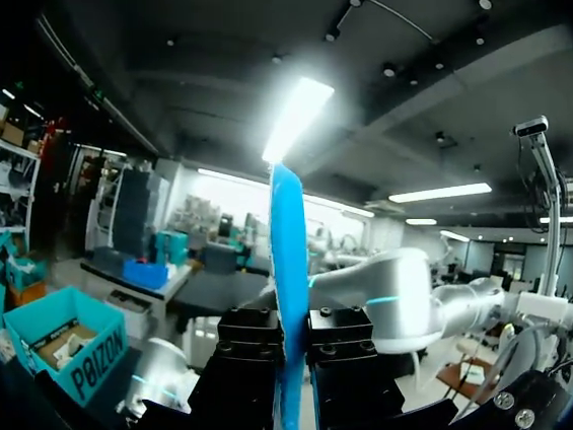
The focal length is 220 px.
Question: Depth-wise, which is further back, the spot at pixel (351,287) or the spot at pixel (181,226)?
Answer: spot at pixel (181,226)

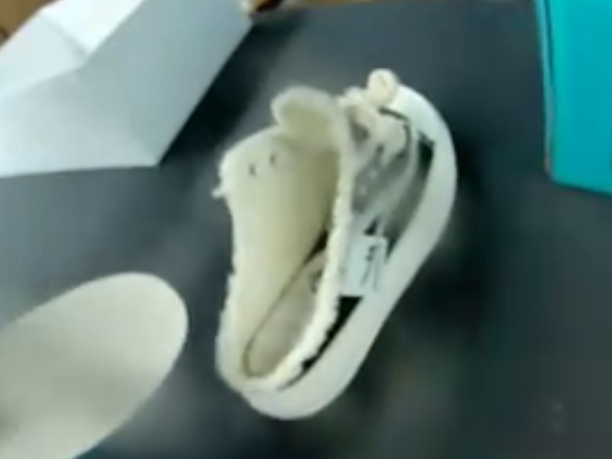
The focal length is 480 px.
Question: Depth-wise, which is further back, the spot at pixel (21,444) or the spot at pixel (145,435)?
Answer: spot at pixel (145,435)

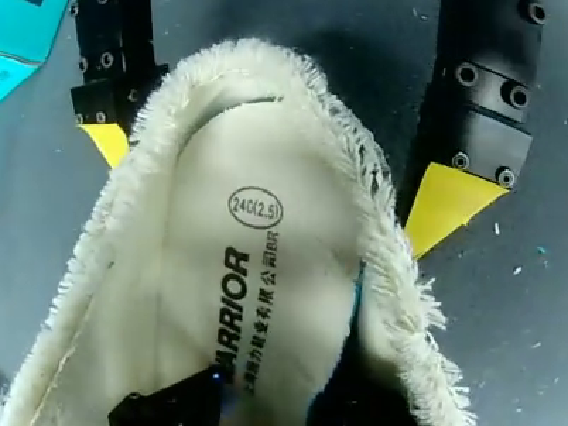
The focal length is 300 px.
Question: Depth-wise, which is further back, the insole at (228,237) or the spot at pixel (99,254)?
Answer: insole at (228,237)

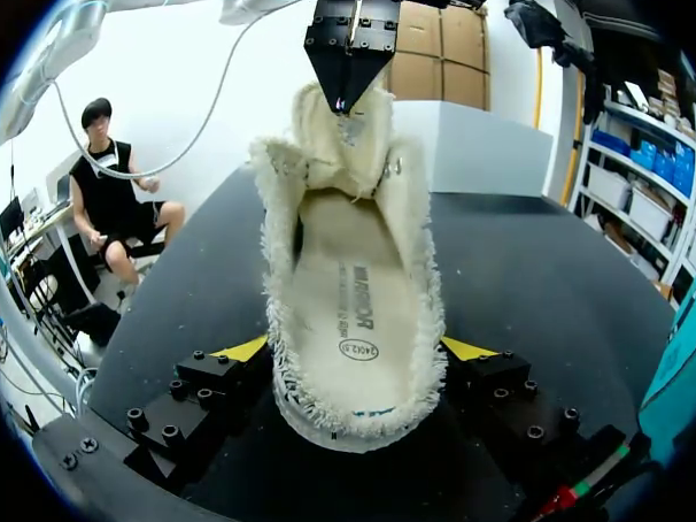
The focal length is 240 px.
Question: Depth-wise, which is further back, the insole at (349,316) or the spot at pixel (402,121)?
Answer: spot at pixel (402,121)

